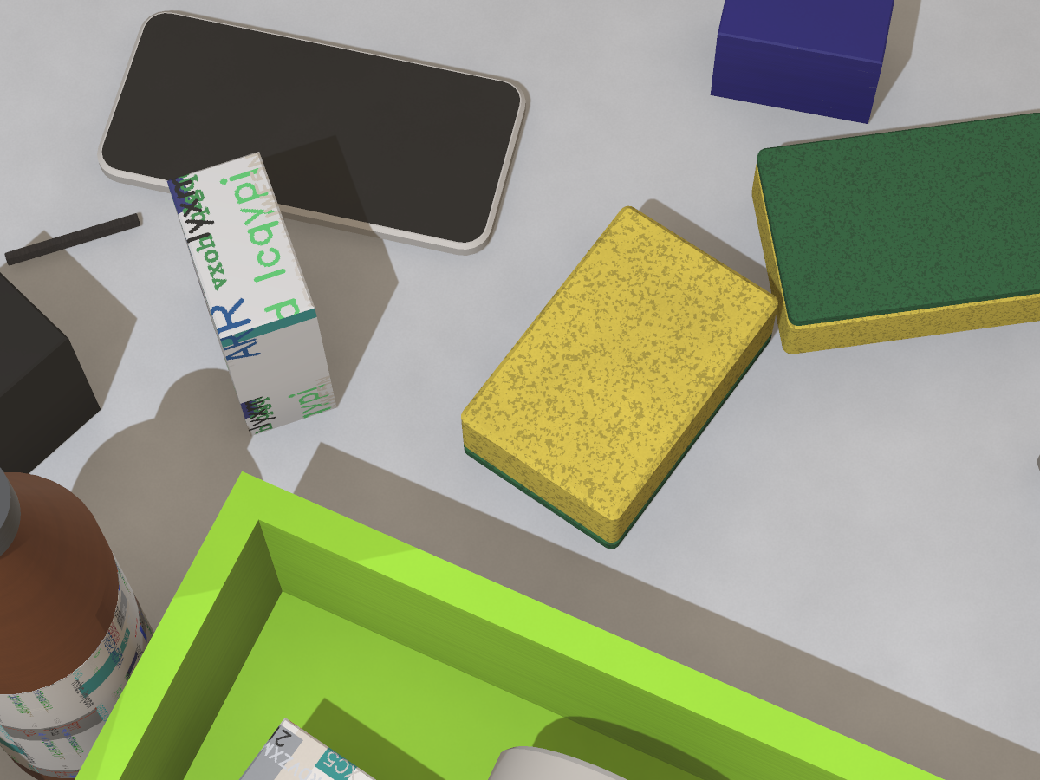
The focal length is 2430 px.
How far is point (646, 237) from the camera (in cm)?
84.4
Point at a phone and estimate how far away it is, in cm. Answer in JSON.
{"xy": [319, 129], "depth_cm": 89.0}
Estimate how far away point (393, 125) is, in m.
0.891
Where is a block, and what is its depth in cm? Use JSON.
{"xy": [802, 55], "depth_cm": 86.3}
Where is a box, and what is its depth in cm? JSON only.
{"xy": [254, 292], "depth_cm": 78.0}
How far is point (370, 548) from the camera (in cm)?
75.7
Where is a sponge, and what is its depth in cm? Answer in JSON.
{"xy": [619, 376], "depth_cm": 82.4}
